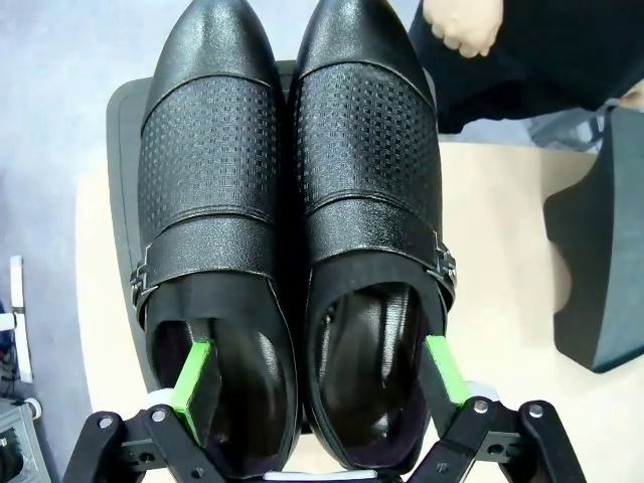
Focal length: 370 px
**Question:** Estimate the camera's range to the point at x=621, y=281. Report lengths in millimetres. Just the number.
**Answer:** 254

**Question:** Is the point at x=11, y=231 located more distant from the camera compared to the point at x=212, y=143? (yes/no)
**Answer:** Yes

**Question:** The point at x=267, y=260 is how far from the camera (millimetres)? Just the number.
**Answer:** 135

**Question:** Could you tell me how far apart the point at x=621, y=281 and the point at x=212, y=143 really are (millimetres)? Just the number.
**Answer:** 348

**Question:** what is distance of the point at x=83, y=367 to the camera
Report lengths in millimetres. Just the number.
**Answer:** 1126

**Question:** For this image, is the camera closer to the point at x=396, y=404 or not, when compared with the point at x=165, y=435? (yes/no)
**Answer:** No

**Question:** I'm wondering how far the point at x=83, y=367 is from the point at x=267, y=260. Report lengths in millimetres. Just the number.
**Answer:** 1403

